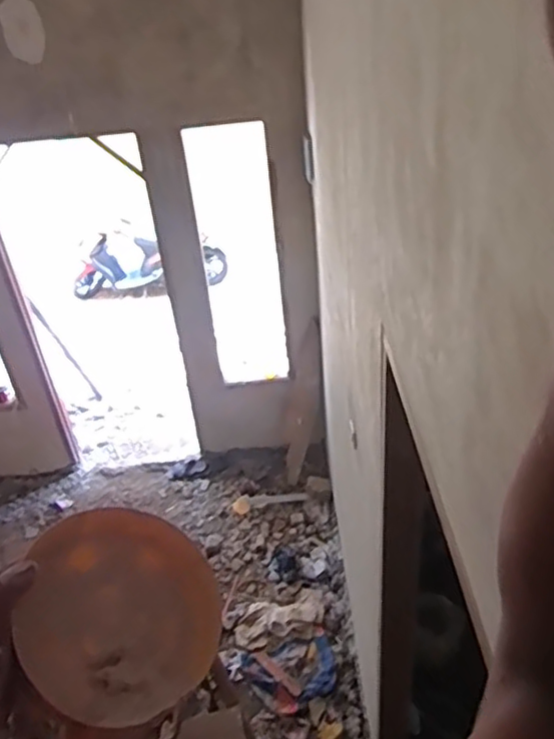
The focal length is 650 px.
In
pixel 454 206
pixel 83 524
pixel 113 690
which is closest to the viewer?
pixel 113 690

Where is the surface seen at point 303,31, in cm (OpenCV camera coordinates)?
(10.4, -134.9, 256.8)

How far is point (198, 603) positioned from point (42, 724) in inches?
5.80

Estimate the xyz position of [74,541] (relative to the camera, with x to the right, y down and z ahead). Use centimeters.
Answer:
(-17.5, 14.9, 56.1)

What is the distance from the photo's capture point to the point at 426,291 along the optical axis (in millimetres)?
931

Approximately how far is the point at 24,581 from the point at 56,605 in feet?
0.240

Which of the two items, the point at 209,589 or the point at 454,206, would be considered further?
the point at 454,206

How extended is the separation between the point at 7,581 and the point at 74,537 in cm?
8.9

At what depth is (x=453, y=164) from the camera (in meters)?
0.718

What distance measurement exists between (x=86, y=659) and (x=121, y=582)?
65 mm

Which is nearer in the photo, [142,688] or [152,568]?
[142,688]

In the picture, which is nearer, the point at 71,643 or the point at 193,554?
the point at 71,643

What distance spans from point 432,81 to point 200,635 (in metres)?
0.698

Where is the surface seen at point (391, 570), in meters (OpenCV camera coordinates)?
(0.299, 0.526, 1.692)

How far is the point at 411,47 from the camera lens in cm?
91.1

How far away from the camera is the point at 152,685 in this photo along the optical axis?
517 millimetres

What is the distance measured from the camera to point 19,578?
1.571 ft

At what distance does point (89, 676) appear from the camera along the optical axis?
1.709 ft

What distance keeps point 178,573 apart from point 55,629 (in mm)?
109

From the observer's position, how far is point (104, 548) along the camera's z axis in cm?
57.0

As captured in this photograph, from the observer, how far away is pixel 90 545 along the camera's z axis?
0.566m

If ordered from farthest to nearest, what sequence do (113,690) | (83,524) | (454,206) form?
(454,206), (83,524), (113,690)

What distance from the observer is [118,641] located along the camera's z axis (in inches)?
21.39
